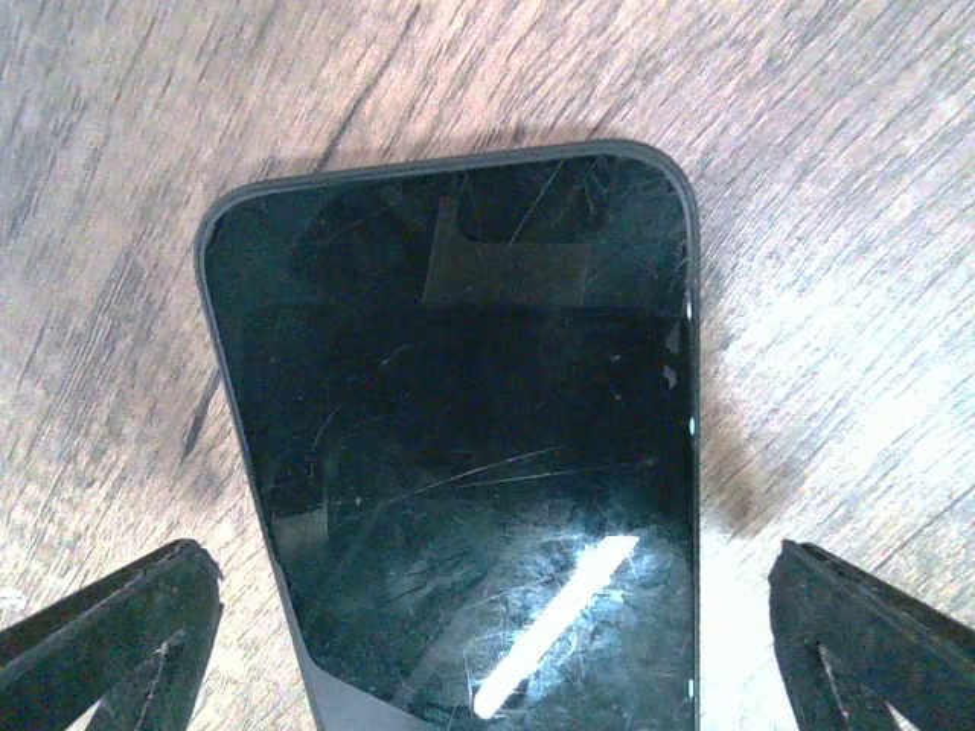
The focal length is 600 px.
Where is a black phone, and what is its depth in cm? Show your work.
Location: (454, 341)
Edge pixels: (240, 440), (694, 433)
Apparent size = sqrt((694 - 240)**2 + (440 - 433)**2) = 454 px
True size ~ 7.3 cm
Depth = focal length * true size / apparent size = 600 * 7.3 / 454 = 9.6 cm
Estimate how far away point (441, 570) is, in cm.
10.3
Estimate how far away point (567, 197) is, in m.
0.082
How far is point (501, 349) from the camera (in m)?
0.089
